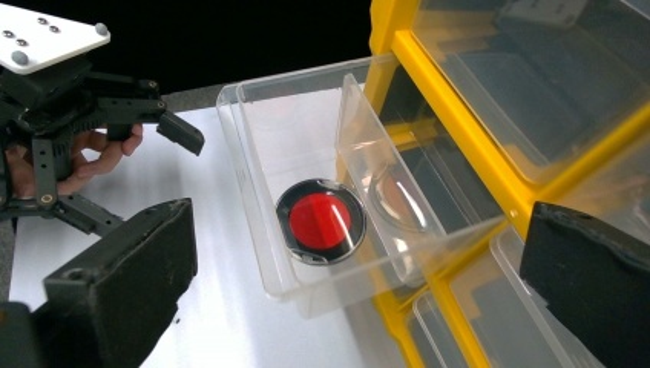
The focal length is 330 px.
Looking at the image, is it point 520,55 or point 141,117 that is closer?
point 520,55

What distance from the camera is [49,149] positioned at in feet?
0.705

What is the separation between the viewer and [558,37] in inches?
4.72

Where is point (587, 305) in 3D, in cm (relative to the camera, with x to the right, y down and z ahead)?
(5.8, 2.6, 7.2)

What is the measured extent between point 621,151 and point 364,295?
135mm

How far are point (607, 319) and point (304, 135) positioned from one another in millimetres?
192

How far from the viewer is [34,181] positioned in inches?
8.41

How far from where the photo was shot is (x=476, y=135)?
0.157m

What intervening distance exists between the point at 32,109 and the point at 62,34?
0.167 ft

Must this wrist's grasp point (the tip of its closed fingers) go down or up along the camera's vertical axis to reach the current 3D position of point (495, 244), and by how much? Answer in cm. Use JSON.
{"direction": "down", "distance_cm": 1.9}

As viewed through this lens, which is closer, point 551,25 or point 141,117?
point 551,25

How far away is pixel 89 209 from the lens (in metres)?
0.211

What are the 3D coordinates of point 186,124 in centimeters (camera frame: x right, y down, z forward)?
(-11.7, -5.1, 28.2)

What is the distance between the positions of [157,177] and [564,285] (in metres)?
0.379

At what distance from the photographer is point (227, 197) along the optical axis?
1.195 ft

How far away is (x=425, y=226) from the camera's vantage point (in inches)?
6.40

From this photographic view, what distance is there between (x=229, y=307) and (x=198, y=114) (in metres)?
0.245

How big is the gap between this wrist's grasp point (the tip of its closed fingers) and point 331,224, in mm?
110

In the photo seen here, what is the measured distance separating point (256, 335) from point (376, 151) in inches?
8.03

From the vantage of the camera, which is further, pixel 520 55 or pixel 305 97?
pixel 305 97

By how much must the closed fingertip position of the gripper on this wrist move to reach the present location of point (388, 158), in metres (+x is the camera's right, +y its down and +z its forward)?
(0.026, -0.022, 0.068)

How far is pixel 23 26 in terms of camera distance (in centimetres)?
19.3

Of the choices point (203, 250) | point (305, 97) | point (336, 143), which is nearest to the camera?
point (305, 97)

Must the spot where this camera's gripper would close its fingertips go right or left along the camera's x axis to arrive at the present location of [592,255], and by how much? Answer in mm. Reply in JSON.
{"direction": "right", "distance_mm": 48}

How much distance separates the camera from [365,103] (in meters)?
0.193

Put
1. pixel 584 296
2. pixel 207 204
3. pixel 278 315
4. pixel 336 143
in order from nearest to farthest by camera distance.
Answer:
pixel 584 296 → pixel 336 143 → pixel 278 315 → pixel 207 204

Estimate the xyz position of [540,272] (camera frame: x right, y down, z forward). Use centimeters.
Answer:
(5.5, 2.2, 8.3)
